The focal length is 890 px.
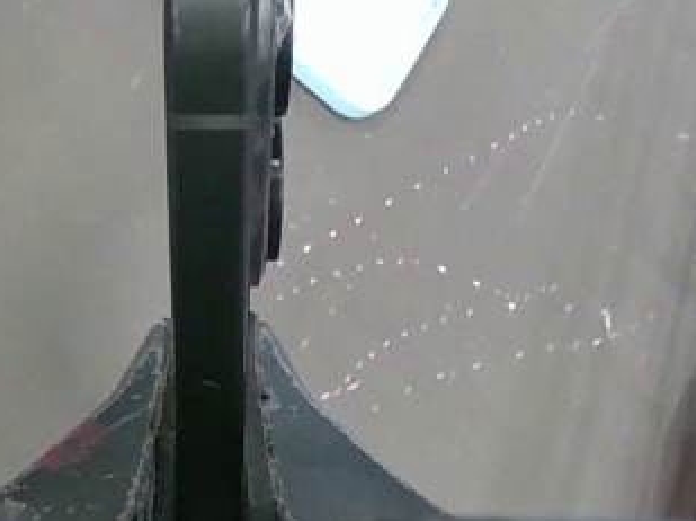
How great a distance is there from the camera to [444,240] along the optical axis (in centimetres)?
32.9

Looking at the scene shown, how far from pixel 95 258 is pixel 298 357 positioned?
0.073 metres

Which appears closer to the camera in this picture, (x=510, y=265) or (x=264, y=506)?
(x=264, y=506)

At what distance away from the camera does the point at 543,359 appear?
13.48 inches

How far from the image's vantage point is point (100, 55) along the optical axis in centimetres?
26.9

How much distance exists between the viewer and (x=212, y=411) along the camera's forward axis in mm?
99

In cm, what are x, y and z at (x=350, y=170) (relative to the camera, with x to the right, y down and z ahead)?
(0.0, -3.2, 31.2)

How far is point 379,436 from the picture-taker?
0.297 meters

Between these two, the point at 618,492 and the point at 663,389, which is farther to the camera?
the point at 663,389

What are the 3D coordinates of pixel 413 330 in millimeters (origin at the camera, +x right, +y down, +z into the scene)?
(22, 24, 313)

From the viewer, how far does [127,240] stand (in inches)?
10.33

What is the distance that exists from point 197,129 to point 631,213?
1.104 feet

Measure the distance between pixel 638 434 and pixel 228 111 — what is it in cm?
32.1

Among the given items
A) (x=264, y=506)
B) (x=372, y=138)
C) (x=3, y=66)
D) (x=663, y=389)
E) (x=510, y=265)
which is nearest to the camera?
(x=264, y=506)

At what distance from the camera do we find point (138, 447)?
9.0 centimetres

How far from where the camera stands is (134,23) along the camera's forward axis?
0.277 m

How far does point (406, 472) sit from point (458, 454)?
0.023 metres

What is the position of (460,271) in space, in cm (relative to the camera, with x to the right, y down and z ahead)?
(4.0, 0.4, 33.0)

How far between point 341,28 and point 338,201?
6.4 cm

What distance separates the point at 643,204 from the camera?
0.391 metres

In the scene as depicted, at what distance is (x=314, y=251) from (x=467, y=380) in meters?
0.074

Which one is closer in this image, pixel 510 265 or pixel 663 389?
pixel 510 265

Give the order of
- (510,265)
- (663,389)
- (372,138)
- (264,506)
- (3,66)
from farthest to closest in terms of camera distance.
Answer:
(663,389) → (510,265) → (372,138) → (3,66) → (264,506)
